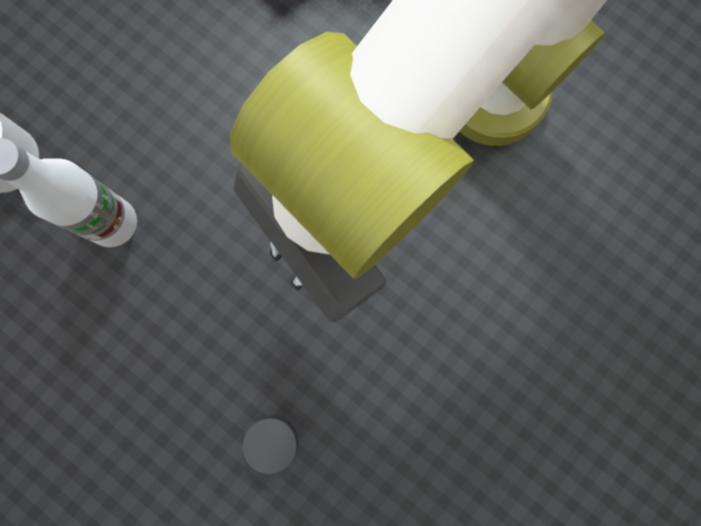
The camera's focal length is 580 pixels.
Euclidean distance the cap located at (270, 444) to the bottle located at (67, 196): 32 centimeters.
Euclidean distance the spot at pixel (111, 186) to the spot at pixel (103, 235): 9 centimeters.
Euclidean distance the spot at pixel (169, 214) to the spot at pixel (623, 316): 55 centimeters.
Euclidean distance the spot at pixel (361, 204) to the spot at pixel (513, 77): 35 centimeters.
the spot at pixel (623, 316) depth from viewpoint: 68 centimeters.
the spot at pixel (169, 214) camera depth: 69 centimeters.
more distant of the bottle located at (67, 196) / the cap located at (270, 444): The cap.
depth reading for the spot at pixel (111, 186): 69 centimeters.
